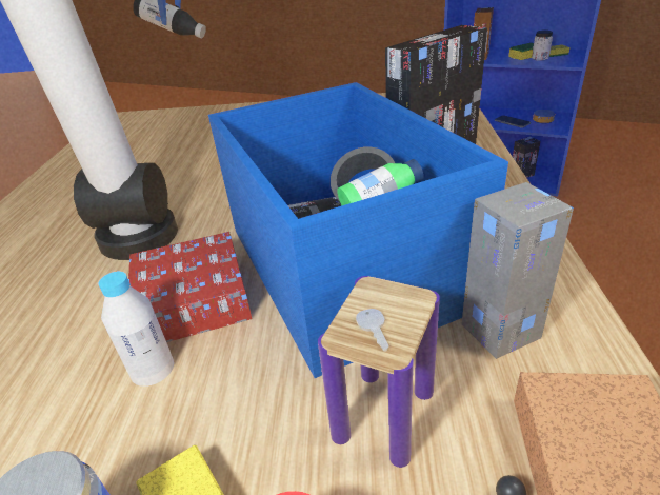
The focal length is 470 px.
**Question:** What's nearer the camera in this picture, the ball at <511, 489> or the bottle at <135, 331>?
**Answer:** The closer one is the ball.

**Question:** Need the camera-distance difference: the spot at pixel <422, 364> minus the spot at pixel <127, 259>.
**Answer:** My estimate is -0.311 m.

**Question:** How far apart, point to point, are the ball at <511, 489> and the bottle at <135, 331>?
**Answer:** ~0.422 m

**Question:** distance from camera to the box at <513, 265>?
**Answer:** Around 0.499 m.

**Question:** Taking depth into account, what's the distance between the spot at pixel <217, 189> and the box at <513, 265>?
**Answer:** It comes to 0.692 m.

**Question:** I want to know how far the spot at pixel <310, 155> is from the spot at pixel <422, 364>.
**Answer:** Approximately 0.461 m.

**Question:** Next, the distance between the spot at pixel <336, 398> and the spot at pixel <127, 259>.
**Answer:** Best guess: 0.521 m.

